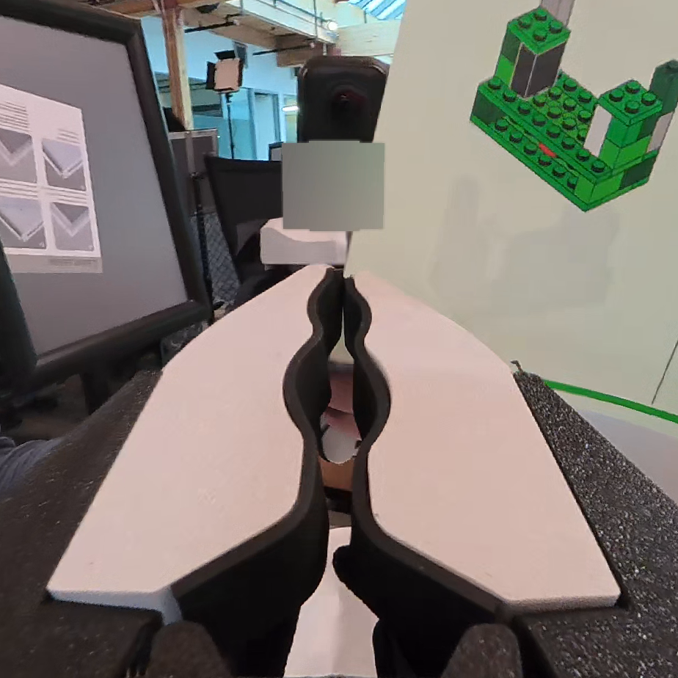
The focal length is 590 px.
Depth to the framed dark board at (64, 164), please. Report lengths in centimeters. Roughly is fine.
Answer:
Its depth is about 50 cm.
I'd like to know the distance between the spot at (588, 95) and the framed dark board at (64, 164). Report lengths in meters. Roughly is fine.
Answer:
It comes to 0.47 m.
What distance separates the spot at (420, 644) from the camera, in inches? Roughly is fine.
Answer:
Around 3 in.
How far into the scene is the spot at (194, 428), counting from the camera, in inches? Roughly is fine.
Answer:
The depth is 3 in.
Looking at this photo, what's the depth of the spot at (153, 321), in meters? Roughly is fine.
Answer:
It's about 0.57 m away.
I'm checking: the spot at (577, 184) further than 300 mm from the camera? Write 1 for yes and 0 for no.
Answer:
0
